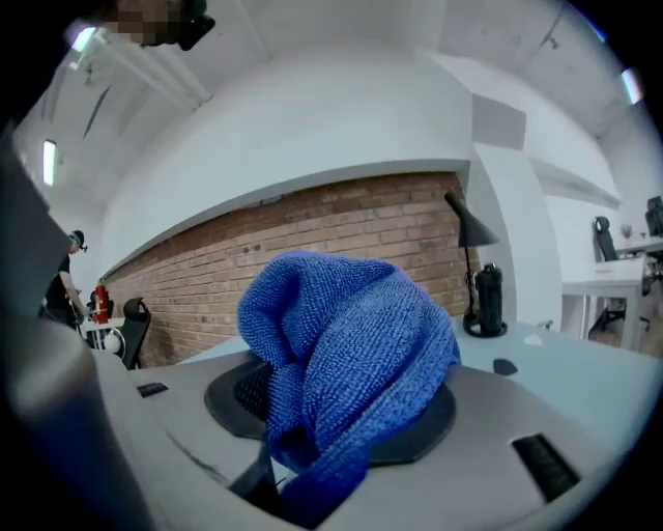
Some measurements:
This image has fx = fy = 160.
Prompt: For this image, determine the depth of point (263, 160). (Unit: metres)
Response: 0.620 metres

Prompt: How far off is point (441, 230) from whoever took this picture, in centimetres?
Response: 60.9 centimetres

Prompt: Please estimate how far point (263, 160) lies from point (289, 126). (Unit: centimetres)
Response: 22.8 centimetres

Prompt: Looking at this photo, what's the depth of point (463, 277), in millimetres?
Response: 578 millimetres

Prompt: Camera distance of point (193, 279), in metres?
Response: 0.803 metres

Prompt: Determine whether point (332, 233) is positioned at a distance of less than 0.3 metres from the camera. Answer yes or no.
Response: No

